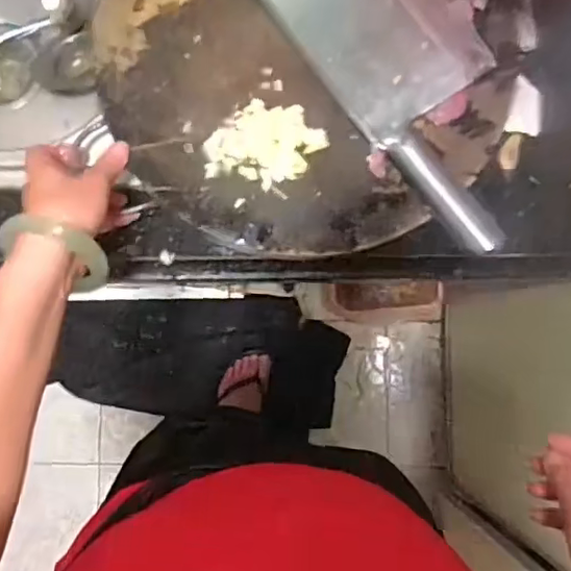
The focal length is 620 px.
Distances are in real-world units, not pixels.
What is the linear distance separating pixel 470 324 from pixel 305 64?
820mm

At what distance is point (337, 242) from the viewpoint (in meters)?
0.49

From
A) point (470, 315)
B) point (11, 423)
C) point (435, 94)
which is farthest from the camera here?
point (470, 315)

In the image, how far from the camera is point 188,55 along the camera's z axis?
0.48 meters

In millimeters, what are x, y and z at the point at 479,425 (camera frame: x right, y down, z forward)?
(353, 256, 1177)

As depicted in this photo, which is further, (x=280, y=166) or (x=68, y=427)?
(x=68, y=427)

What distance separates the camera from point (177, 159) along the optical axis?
0.47m

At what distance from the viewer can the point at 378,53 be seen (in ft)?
1.59

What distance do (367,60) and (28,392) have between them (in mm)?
348

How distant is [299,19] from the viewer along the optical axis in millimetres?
503

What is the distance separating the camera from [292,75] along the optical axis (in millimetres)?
484

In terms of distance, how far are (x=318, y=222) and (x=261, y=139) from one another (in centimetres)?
7.9

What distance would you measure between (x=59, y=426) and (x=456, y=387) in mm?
799

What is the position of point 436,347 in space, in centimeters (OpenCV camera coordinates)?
(30.9, 12.7, 132.4)

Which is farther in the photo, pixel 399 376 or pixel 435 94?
pixel 399 376

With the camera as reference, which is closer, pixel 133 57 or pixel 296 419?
pixel 133 57

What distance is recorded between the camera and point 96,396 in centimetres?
131.6

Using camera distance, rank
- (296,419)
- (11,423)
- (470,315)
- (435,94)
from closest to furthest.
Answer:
(11,423), (435,94), (470,315), (296,419)

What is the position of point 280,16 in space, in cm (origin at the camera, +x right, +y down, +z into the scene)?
(-0.5, -21.7, 49.3)

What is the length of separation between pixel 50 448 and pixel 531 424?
0.92 metres

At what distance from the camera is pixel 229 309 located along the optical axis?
1294mm

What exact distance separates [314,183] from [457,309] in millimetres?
799

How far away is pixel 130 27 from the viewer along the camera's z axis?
47.4 centimetres
